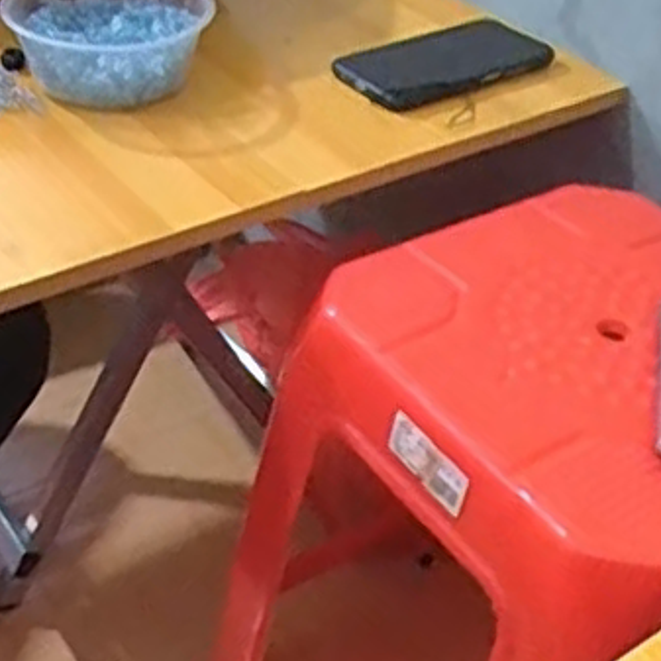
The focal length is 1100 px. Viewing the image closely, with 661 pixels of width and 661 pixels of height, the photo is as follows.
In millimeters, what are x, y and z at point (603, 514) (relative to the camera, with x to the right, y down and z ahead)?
(132, 90, 546)

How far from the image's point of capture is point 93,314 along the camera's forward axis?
1.20 metres

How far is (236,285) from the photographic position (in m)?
1.01

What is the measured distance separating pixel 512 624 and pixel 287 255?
0.51 m

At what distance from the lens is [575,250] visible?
0.71 meters

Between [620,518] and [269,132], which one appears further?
[269,132]

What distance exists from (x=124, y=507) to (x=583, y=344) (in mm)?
668

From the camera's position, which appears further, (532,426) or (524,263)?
(524,263)

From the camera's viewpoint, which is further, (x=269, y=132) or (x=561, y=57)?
(x=561, y=57)

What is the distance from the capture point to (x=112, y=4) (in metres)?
0.79

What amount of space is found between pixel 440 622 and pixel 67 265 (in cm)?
59.0

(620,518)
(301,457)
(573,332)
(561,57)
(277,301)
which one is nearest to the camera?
(620,518)

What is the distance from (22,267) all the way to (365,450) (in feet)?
0.73

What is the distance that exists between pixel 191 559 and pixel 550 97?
1.880ft

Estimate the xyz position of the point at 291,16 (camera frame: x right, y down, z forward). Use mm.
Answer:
(-34, -267, 934)

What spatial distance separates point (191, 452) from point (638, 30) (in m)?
0.70

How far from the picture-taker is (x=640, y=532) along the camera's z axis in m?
0.54

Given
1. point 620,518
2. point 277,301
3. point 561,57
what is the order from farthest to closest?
point 277,301
point 561,57
point 620,518

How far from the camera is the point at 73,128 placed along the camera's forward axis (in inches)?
29.59

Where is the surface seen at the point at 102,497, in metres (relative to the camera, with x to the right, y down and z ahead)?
(-0.245, 0.180, 1.170)

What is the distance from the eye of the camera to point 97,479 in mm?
1182

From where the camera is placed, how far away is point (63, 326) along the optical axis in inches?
46.34

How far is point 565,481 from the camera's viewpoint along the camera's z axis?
1.825ft
